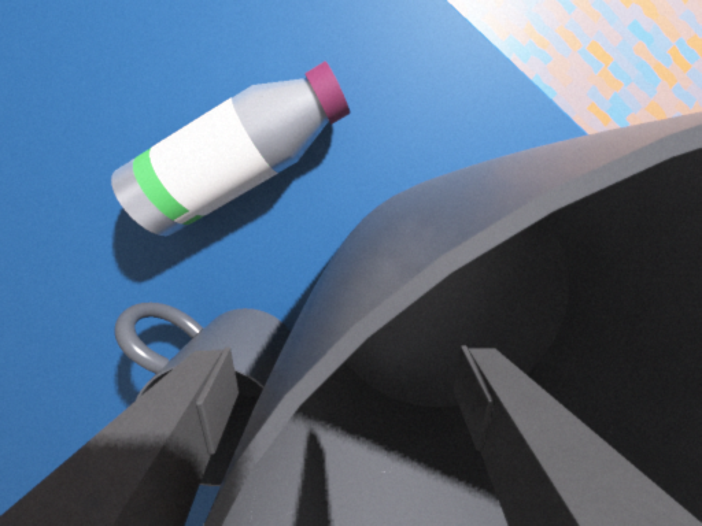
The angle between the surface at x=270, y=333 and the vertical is 3°.
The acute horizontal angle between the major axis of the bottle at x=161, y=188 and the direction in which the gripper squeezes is 29°.
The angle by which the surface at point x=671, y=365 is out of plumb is 6°.
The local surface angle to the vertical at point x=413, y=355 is 90°.
